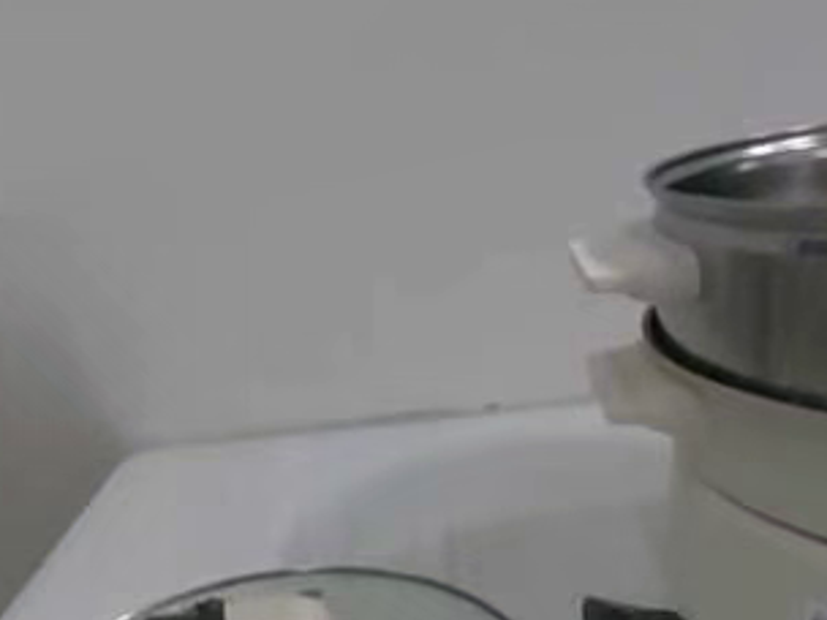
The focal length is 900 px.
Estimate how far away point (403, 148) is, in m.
0.685
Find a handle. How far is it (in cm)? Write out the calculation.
Position in the image: (632, 262)
Endpoints: (575, 262), (697, 262)
Span in pixels = 697 - 575 = 122 px
True span ~ 5.3 cm
Depth = focal length * true span / span in pixels = 900 * 5.3 / 122 = 39.1 cm
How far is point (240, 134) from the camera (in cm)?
68.9
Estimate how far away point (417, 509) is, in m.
0.612
